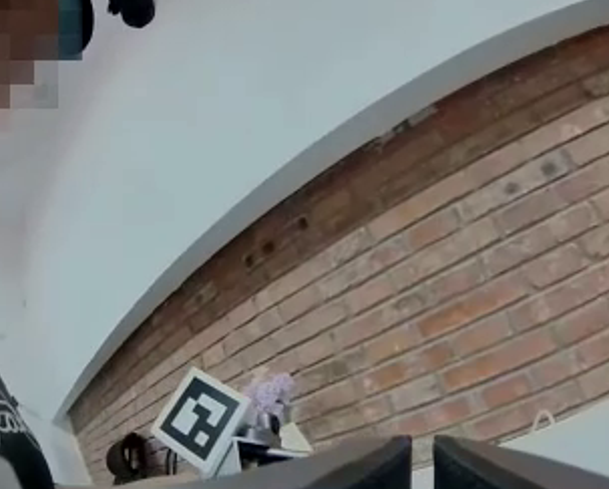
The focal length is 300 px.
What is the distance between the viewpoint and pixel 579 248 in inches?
15.63

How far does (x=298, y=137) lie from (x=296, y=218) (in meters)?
0.22

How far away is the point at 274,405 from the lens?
579mm

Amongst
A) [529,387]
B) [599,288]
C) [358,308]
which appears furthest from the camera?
[358,308]

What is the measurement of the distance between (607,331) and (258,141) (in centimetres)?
80.8

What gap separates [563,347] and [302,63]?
79.5 centimetres

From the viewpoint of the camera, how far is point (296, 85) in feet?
2.15

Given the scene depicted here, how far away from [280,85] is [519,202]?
568 mm

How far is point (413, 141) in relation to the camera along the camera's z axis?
24.87 inches

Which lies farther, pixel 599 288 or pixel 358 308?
pixel 358 308

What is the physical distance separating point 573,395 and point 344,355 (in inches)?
19.38

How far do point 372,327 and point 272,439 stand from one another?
0.42 meters

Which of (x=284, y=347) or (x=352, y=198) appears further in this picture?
(x=284, y=347)

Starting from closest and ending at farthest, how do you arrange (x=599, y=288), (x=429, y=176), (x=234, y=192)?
1. (x=599, y=288)
2. (x=429, y=176)
3. (x=234, y=192)

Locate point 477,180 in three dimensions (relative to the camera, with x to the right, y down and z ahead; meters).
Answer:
(0.332, -0.139, 0.535)

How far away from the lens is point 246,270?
2.873ft

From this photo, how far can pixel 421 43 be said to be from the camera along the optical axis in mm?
503

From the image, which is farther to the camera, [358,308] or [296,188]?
[296,188]

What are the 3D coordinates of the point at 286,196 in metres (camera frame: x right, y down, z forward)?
(-0.044, -0.113, 0.745)

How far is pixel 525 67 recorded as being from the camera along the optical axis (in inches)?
19.73

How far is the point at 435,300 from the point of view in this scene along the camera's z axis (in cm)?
55.2

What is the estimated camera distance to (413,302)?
579 mm

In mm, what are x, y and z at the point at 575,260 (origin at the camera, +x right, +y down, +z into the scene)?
(476, 14, 398)
